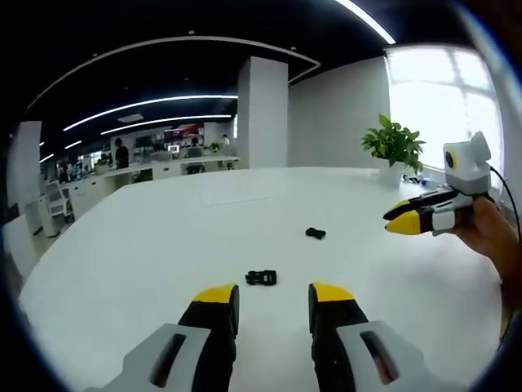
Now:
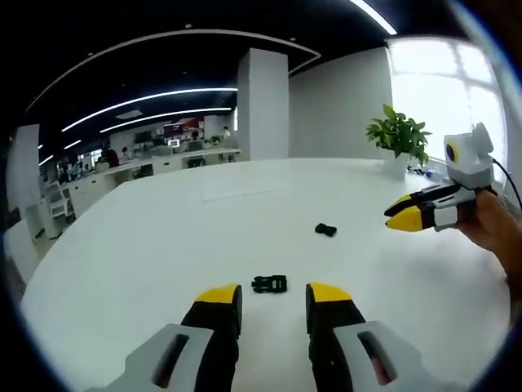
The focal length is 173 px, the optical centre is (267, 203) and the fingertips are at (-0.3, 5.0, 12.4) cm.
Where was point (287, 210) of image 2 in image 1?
[282, 215]
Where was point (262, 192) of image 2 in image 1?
[259, 198]
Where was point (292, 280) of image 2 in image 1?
[282, 277]
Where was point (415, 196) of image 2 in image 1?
[414, 201]
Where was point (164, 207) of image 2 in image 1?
[165, 210]
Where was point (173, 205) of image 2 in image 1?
[174, 208]
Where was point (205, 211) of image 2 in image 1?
[205, 215]
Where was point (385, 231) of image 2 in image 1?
[381, 236]
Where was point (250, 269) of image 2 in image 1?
[245, 266]
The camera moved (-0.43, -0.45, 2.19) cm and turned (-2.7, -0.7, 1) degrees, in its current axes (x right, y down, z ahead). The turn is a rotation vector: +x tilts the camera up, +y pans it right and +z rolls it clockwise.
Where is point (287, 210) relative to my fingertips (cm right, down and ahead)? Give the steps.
Match in image 1: (282, 215)
Lens distortion: small
With the camera's turn undone = (282, 215) rotated by (2.7, 0.7, -1) degrees = (284, 207)
Shift in x = 284 − 287 = -3 px, too small to triangulate
Estimated depth ≈ 28.9 cm
Right of the camera = (x − centre x) × depth ÷ focal length = (287 − 267) × 28.9 ÷ 173 = 3.3 cm
Down from the camera = (y − centre y) × depth ÷ focal length = (210 − 203) × 28.9 ÷ 173 = 1.2 cm
Offset = (right, down, depth) − fingertips = (3.3, 1.2, 28.9) − (-0.3, 5.0, 12.4) = (3.6, -3.8, 16.5) cm
Between the fingers? no
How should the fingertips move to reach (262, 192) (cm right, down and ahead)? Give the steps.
Match in image 1: (259, 198)
Lens distortion: small
With the camera's turn undone = (259, 198) rotated by (2.7, 0.7, -1) degrees = (261, 190)
Shift in y = 190 − 192 = -2 px, too small to triangulate
Estimated depth ≈ 37.8 cm
Right of the camera ≈ -1.3 cm
Down from the camera ≈ -2.4 cm
Offset = (right, down, depth) − fingertips = (-1.3, -2.4, 37.8) − (-0.3, 5.0, 12.4) = (-1.0, -7.4, 25.4) cm
Between the fingers? no
